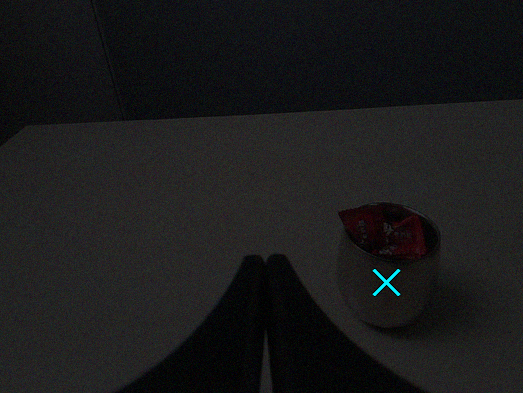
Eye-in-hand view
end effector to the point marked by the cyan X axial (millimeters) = 150
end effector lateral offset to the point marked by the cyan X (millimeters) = right: 91
